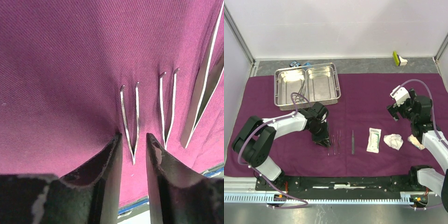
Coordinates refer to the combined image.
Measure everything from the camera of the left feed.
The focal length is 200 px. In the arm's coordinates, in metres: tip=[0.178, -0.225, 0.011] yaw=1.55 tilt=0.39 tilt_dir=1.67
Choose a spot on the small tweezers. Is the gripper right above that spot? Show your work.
Small tweezers: pixel (137, 116)
Going straight down, the gripper lands at: (133, 137)
Offset right in the picture ≈ 0.003 m
Offset up in the picture ≈ 0.024 m
Picture right, in the arm's axes = (cos(yaw), sin(yaw)) = (cos(1.55), sin(1.55)) = (0.021, 1.000)
Picture up, in the arm's axes = (-sin(yaw), cos(yaw)) = (-1.000, 0.021)
Move = offset right × picture right + offset up × picture up = 0.003 × (0.021, 1.000) + 0.024 × (-1.000, 0.021) = (-0.024, 0.004) m
Target = tip + move = (0.178, -0.225) + (-0.024, 0.004) = (0.154, -0.221) m
Distance to move = √((-0.024)² + 0.004²) = 0.024 m
Lined up (within 0.02 m)? 0.024 ≥ 0.02, so no
